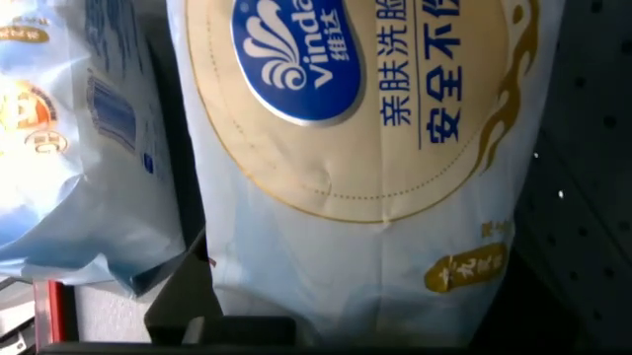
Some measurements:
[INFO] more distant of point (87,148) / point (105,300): point (105,300)
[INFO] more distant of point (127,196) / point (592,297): point (592,297)
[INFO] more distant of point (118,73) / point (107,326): point (107,326)
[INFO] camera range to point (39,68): 12cm
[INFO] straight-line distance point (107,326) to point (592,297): 28cm
